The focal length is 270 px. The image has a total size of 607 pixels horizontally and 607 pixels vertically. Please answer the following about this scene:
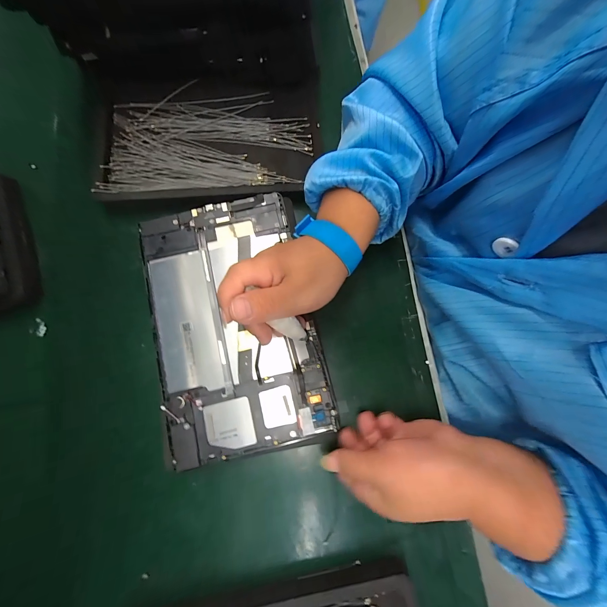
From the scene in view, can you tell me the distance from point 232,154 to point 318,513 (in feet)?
1.248

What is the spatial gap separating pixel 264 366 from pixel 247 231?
5.36 inches

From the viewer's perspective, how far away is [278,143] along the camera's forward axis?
0.315 metres

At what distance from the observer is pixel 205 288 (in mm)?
268

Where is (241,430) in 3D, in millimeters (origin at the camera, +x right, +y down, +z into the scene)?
(-56, 113, 244)

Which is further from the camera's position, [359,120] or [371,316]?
[371,316]

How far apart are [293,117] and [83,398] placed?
0.386m

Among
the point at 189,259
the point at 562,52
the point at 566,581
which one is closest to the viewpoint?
the point at 562,52

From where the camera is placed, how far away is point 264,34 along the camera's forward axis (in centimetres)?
26.5

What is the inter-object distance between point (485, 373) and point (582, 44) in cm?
21.1

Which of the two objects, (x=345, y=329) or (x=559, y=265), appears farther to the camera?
(x=345, y=329)

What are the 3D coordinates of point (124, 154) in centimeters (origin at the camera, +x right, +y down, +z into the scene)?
(-20.1, -16.7, 30.7)

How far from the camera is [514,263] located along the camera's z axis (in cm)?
18.0

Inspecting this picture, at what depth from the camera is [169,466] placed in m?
0.235

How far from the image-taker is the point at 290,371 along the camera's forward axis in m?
0.255

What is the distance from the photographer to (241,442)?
9.51 inches

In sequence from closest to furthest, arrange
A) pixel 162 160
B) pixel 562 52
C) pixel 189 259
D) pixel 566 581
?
pixel 562 52 < pixel 566 581 < pixel 189 259 < pixel 162 160

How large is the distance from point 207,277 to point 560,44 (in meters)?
0.277

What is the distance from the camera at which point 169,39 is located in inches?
10.30

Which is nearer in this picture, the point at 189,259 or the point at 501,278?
the point at 501,278

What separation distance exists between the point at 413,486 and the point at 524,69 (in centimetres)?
26.0

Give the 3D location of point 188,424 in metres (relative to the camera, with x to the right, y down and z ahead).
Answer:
(-0.102, 0.107, 0.243)

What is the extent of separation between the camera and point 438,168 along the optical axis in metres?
0.226
